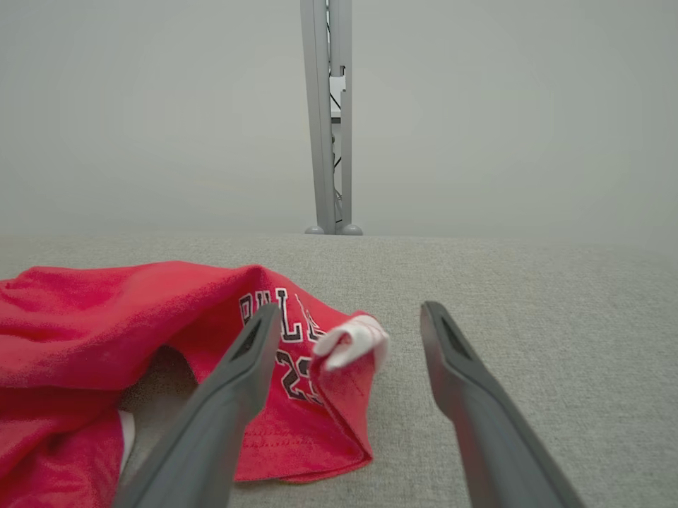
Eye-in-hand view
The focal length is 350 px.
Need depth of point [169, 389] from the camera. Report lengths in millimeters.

186mm

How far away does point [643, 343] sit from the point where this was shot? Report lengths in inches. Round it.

9in

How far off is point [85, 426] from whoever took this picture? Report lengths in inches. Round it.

6in

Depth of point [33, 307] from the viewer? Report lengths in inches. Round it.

7in

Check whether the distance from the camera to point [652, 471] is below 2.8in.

no

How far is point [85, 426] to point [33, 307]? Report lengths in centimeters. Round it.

7cm

